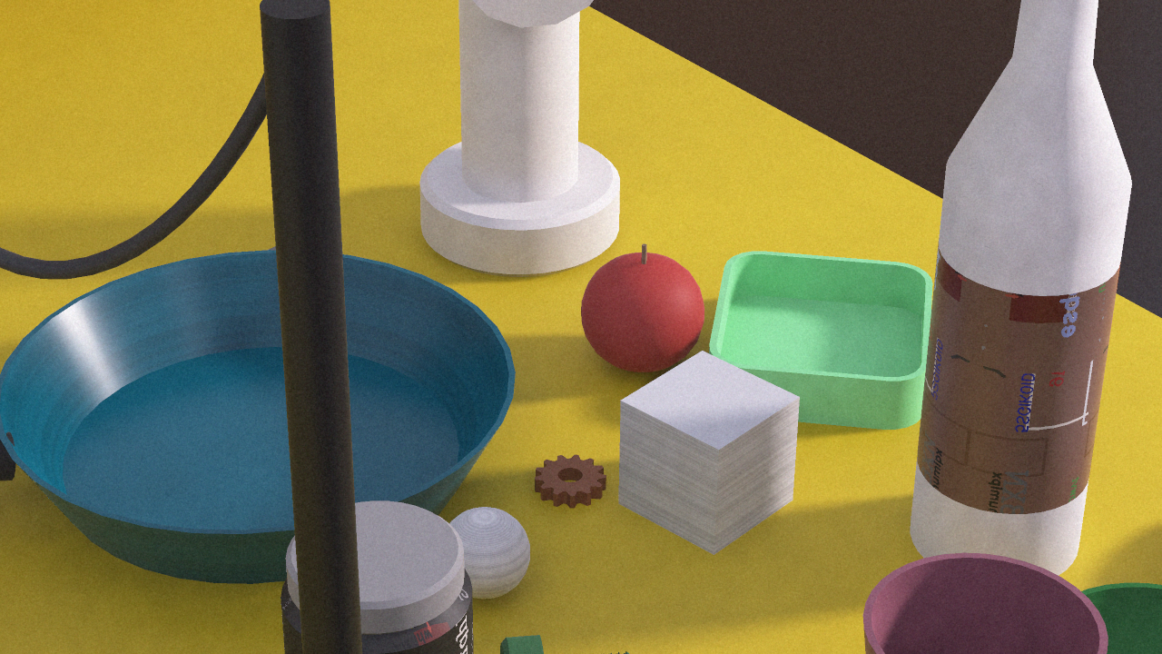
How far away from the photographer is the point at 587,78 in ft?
4.904

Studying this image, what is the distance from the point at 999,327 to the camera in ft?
3.272

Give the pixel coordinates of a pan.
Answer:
[209,410]

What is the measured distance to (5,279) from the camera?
128.2cm

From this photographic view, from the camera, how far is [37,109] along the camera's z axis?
4.765 feet

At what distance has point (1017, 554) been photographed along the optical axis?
1055mm

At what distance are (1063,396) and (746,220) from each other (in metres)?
0.359

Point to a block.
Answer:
(707, 450)

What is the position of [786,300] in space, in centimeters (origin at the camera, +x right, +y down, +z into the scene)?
(10.8, -1.4, 126.5)

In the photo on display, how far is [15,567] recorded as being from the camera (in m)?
1.071

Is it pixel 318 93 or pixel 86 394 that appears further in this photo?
pixel 86 394

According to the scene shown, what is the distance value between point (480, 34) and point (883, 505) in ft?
1.074

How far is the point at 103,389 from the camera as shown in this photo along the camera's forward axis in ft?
3.868

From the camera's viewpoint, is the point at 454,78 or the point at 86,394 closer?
the point at 86,394

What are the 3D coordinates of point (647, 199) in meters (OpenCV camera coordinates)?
(0.038, -0.072, 1.364)

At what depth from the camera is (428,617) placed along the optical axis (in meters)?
0.875

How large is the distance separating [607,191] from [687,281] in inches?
4.94

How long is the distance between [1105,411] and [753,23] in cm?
242.2

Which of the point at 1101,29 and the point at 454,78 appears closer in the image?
the point at 454,78
